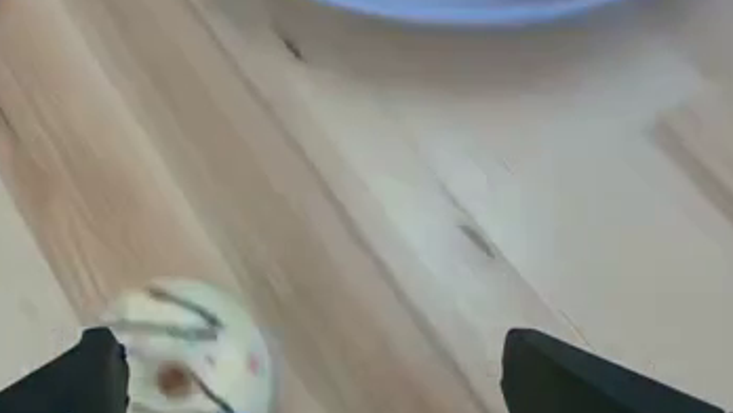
**Work out how far the point at (656, 81) is from the camera's viewpoint. [centimeters]**
20

**If I'm looking through this camera, how far away is the point at (477, 7) (centimeters)?**
19

**Where along the depth axis is the point at (394, 247), counting from the camera (centimeters)?**
18

